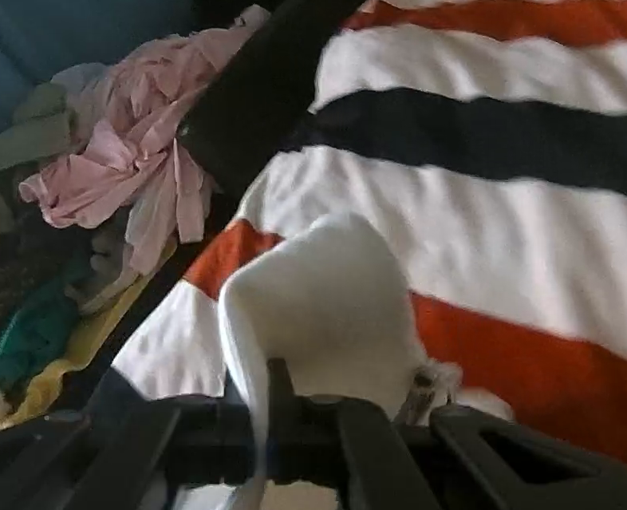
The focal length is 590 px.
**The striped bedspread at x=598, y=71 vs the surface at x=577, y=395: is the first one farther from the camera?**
yes

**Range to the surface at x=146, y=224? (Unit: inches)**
44.2 inches

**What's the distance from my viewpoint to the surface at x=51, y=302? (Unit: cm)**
110.6 centimeters

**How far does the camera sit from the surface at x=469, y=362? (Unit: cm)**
37.5 centimeters

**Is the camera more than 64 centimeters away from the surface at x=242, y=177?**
yes

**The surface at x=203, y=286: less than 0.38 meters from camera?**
no

